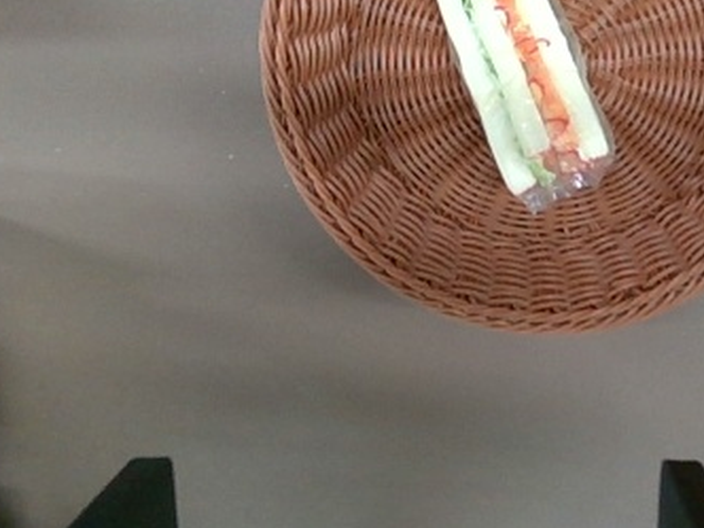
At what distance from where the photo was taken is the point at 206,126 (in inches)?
19.65

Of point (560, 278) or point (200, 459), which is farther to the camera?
point (200, 459)

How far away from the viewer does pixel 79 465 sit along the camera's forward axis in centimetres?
60.7

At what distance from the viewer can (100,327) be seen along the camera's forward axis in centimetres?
56.3

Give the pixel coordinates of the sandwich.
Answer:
(522,60)

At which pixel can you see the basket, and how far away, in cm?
(357,208), 45.7 cm

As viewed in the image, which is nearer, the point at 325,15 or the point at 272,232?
the point at 325,15

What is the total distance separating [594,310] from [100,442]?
13.76 inches

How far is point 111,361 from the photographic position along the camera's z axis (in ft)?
1.875

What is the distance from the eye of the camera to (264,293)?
53.4cm

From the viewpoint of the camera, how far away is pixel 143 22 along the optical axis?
482 mm

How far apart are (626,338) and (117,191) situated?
1.071 ft

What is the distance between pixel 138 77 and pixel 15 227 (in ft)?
0.425

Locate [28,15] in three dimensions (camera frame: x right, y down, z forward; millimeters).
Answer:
(-181, -142, 493)

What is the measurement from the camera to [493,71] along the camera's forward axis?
0.364 m

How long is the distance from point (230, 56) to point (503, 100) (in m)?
0.190

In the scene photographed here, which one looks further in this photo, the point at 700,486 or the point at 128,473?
the point at 128,473

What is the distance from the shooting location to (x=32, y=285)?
559 millimetres

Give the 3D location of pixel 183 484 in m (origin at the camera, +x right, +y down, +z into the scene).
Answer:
(-0.112, 0.150, 0.600)
